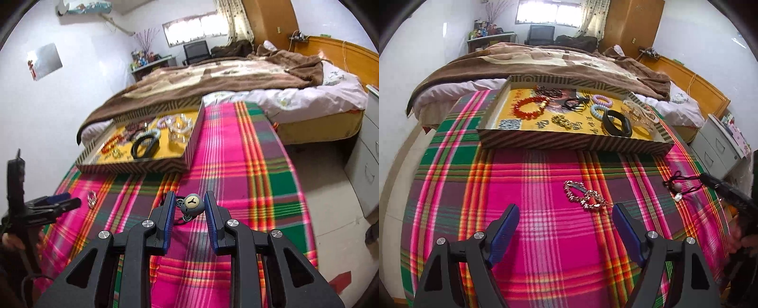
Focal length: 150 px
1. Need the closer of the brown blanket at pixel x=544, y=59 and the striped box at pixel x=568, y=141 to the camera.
the striped box
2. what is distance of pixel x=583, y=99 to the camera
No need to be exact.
roughly 11in
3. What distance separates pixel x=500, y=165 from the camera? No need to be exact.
roughly 7in
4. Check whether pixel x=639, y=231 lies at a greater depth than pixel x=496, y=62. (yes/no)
no
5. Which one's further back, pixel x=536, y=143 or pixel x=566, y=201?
pixel x=536, y=143
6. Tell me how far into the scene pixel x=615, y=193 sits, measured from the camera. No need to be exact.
roughly 7in
